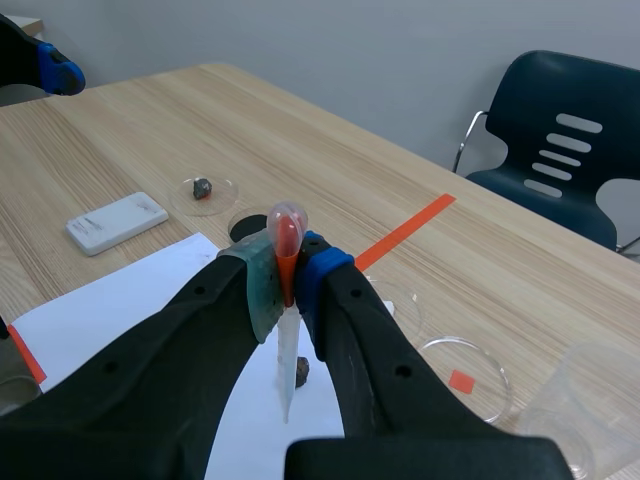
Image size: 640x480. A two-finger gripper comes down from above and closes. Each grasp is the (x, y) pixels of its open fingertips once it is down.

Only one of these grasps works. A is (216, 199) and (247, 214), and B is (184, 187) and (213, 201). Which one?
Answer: B

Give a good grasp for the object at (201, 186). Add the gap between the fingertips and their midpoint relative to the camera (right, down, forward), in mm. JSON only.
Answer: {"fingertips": [[179, 199], [224, 184]], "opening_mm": 66, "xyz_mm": [-169, -63, 533]}

